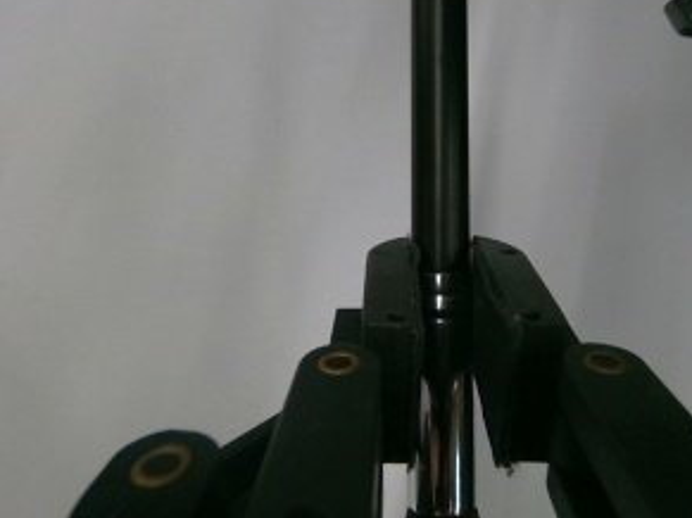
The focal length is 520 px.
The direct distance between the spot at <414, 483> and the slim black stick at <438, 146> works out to two inches.
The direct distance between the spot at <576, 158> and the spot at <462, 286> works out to six inches.
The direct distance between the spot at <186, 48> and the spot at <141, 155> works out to two inches.
